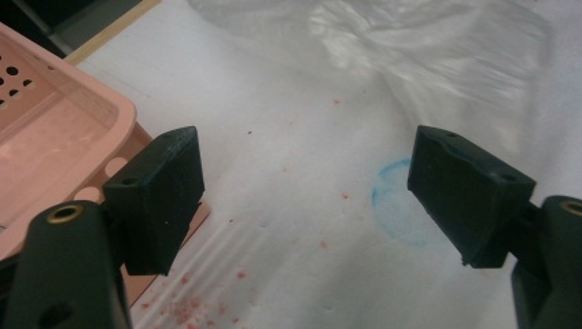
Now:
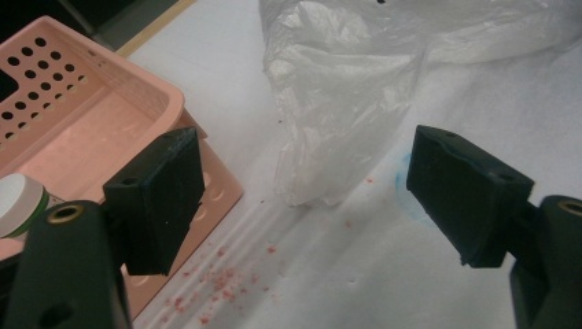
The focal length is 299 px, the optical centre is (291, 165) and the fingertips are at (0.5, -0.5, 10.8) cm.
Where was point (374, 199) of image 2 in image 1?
[350, 216]
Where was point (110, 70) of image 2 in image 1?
[58, 76]
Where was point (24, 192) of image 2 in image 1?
out of view
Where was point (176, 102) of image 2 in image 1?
[126, 115]
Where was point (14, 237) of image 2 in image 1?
out of view
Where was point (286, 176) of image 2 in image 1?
[256, 192]
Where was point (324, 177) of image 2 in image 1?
[298, 193]
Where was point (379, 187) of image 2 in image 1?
[355, 203]
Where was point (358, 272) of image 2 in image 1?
[336, 297]
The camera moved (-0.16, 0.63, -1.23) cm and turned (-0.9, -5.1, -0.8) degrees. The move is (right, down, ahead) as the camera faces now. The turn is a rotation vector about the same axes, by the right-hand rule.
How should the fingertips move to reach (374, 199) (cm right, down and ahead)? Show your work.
Same point in image 1: (350, 216)
Lens distortion: small
Corrected for the turn = (350, 216) rotated by (0.9, 5.1, 0.8) degrees = (377, 213)
Disparity in y = 213 - 199 = 14 px
Pixels from centre = 213 - 165 = 48 px
Depth = (focal length * move down - pixels from centre * move ahead) / disparity = (299 * 0.63 - 48 * (-1.23)) / 14 = (188.37 - (-59.04)) / 14 = 247.41 / 14 = 17.7 cm
Right of the camera = (x - centre x) * depth / focal length = (374 - 291) * 17.7 / 299 = 4.9 cm
Down from the camera = (y - centre y) * depth / focal length = (199 - 165) * 17.7 / 299 = 2.0 cm
From the fingertips = (right, down, depth) - fingertips = (4.9, 2.0, 17.7) - (0.5, -0.5, 10.8) = (4.4, 2.5, 6.9) cm
Would closing now pinch that exact spot? no
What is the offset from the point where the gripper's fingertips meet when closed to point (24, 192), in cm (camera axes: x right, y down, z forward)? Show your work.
Same point in image 1: out of view, so can't triangulate
Depth by eye ≈ 18.1 cm
Right of the camera ≈ -16.4 cm
Down from the camera ≈ 1.7 cm
From the fingertips = (right, down, depth) - fingertips = (-16.4, 1.7, 18.1) - (0.5, -0.5, 10.8) = (-16.9, 2.2, 7.3) cm
Would closing now pinch that exact spot? no
